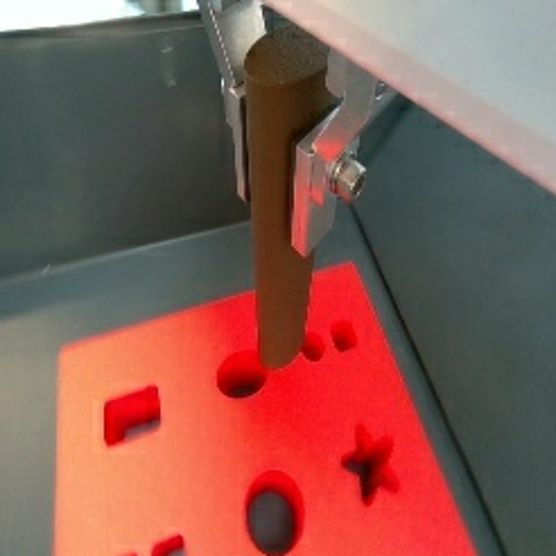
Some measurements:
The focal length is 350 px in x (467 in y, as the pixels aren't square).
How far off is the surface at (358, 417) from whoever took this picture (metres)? roughly 0.240 metres
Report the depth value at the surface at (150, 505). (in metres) roughly 0.204 metres
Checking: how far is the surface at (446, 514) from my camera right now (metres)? roughly 0.218 metres
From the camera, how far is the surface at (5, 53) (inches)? roughly 9.3 inches
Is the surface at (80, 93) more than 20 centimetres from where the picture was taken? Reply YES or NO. YES
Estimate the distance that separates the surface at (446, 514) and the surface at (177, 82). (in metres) roughly 0.303 metres
